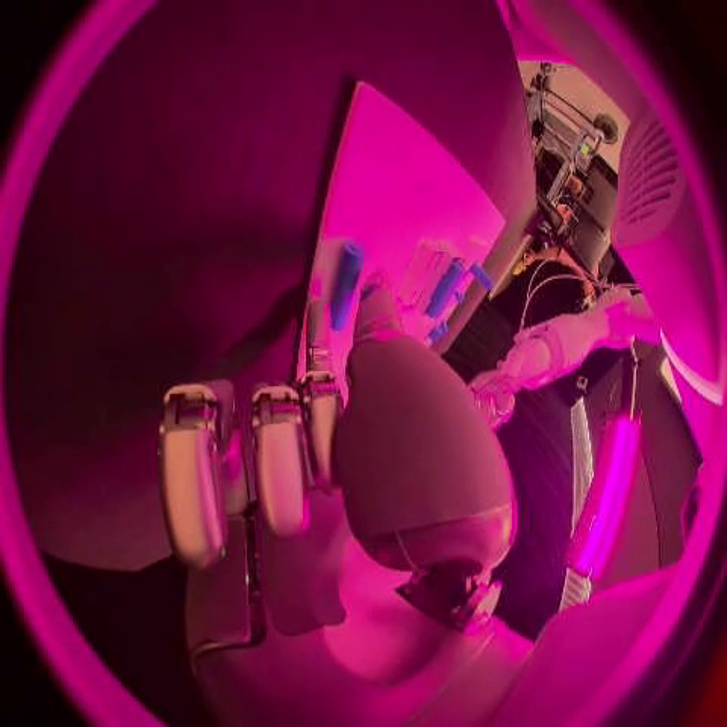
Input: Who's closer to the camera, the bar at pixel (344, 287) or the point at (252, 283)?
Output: The point at (252, 283).
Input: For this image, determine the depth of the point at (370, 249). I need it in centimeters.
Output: 13.2 centimeters.
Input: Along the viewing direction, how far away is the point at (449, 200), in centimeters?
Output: 15.0 centimeters.
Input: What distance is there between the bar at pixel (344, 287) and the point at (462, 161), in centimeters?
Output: 13.8 centimeters.
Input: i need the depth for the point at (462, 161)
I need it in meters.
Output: 0.125 meters.
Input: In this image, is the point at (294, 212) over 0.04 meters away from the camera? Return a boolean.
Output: True
